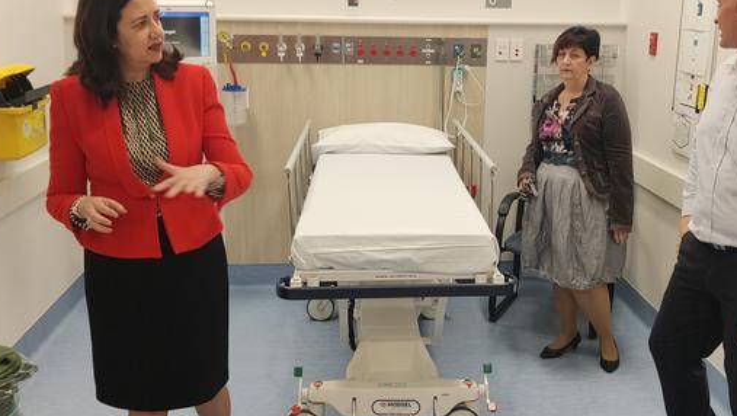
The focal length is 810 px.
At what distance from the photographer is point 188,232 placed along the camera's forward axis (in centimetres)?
211

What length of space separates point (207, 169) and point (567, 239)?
1950mm

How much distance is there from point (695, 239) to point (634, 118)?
211 centimetres

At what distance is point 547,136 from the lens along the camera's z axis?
3510 mm

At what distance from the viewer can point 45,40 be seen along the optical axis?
396 centimetres

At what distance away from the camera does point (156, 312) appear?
2.14 m

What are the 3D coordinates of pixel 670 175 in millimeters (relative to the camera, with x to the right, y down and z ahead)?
(1385, -150, 3671)

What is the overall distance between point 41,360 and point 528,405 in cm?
213

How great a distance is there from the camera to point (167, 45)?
2198 mm

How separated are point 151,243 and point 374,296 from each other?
764 mm

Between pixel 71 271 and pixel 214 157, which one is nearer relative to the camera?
pixel 214 157

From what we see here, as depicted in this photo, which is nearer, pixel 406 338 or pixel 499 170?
pixel 406 338

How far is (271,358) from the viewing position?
366 centimetres

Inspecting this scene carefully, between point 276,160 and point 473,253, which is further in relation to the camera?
point 276,160

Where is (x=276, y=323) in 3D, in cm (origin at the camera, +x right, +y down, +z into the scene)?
(-46, 58, 407)

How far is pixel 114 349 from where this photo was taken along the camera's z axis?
2153 millimetres

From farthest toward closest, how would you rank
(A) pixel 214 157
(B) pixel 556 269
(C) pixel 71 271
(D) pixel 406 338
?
(C) pixel 71 271, (B) pixel 556 269, (D) pixel 406 338, (A) pixel 214 157

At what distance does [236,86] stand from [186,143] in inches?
79.3

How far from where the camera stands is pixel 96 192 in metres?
2.12

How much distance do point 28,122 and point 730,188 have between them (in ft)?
8.23

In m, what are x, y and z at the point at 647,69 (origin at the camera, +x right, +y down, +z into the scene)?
(1.41, -0.70, 4.07)

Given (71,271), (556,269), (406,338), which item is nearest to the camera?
(406,338)

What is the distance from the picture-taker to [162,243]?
209 cm
